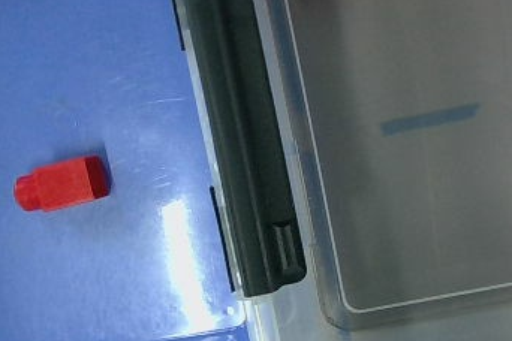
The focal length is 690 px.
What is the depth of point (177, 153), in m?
0.51
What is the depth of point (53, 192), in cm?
47.3
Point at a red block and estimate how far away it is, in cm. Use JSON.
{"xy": [71, 183], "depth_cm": 47.4}
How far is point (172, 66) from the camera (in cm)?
50.1
